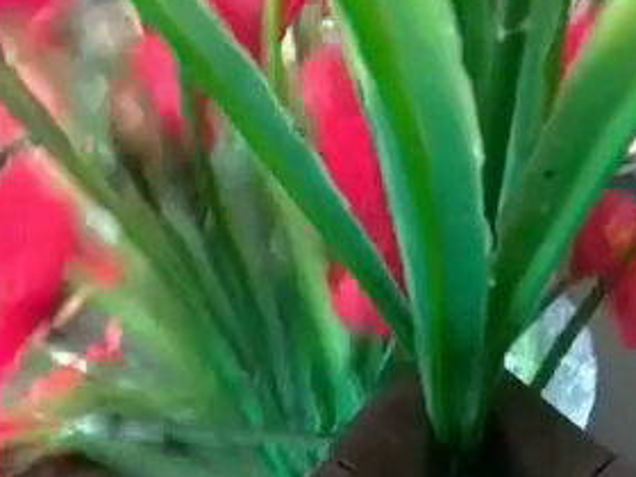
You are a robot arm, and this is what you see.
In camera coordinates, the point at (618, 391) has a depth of 0.433 meters.
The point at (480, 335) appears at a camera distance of 0.089 meters.
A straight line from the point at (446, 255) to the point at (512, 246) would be 0.011 meters long.
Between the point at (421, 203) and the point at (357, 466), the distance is 0.030 meters.
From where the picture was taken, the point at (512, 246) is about 0.090 meters away.
